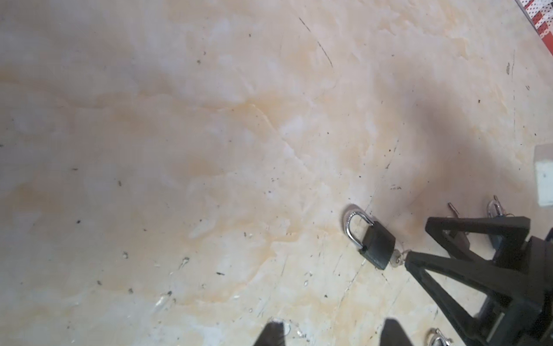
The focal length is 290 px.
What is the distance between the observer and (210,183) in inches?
8.23

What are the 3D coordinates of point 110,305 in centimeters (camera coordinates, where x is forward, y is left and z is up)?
(18.1, 8.8, -6.8)

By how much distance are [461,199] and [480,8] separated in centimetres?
28.8

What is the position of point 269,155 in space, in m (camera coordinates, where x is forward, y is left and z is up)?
(0.229, 0.003, 0.013)

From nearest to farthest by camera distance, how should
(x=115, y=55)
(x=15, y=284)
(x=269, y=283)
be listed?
(x=15, y=284) → (x=115, y=55) → (x=269, y=283)

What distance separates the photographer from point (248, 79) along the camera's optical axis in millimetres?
227

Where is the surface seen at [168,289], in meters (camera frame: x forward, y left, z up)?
(0.193, 0.063, -0.065)

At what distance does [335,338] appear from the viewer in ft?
0.781

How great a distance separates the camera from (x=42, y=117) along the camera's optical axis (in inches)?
6.99

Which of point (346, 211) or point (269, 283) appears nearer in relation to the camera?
point (269, 283)

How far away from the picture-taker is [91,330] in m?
0.177

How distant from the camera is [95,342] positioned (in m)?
0.177

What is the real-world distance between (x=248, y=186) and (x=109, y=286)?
9.4 cm

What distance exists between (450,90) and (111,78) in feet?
1.163

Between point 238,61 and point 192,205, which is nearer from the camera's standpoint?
point 192,205

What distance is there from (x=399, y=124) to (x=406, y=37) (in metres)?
0.100

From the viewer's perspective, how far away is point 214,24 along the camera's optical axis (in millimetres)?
220

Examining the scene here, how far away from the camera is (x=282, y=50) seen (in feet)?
0.795

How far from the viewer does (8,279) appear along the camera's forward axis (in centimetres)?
16.7

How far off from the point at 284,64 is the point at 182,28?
0.076 metres

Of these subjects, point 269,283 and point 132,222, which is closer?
point 132,222

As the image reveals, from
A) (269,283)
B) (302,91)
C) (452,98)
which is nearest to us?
(269,283)

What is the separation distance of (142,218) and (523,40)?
2.127 ft
